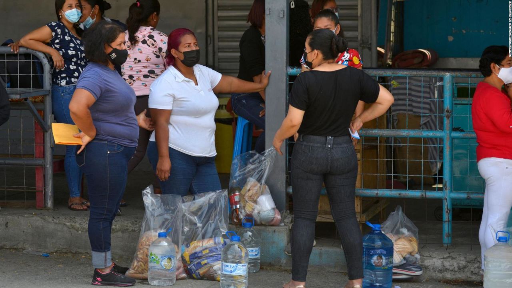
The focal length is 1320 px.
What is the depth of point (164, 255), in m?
9.016
